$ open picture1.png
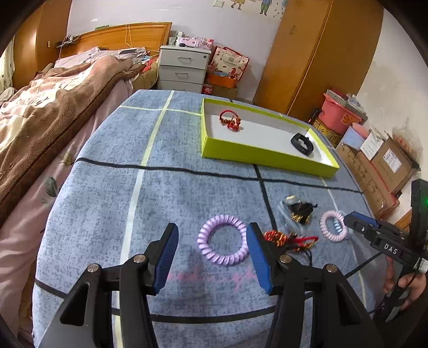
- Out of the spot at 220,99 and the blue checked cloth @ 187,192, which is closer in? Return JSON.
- {"result": "blue checked cloth @ 187,192"}
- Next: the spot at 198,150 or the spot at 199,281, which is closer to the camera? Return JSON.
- {"result": "spot at 199,281"}
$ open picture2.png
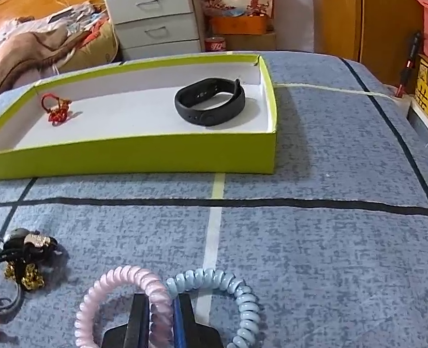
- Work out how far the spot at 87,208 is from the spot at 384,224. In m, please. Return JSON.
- {"result_m": 0.191}
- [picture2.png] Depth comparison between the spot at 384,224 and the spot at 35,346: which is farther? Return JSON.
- {"result": "spot at 384,224"}
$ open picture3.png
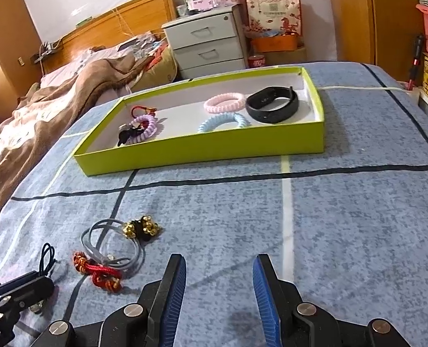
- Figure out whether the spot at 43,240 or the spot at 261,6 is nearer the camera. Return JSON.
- {"result": "spot at 43,240"}
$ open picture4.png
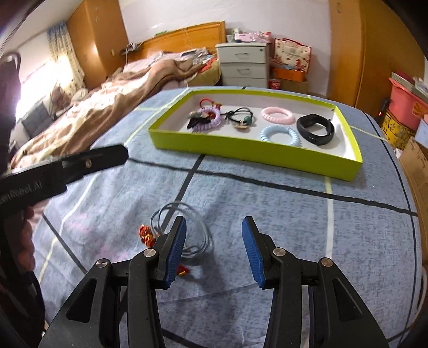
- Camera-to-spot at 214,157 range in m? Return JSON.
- {"result_m": 0.199}
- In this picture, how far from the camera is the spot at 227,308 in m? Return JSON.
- {"result_m": 0.094}
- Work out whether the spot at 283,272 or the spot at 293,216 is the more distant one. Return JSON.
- {"result": "spot at 293,216"}
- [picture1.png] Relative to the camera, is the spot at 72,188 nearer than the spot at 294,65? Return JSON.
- {"result": true}
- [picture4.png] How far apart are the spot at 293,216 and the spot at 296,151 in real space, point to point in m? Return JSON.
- {"result_m": 0.065}
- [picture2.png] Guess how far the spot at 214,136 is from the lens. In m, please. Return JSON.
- {"result_m": 0.182}
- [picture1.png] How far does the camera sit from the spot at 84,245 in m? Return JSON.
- {"result_m": 0.111}
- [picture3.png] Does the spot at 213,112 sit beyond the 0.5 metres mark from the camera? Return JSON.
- {"result": false}
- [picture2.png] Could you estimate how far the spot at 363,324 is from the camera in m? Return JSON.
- {"result_m": 0.116}
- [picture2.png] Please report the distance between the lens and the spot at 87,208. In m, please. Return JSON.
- {"result_m": 0.184}
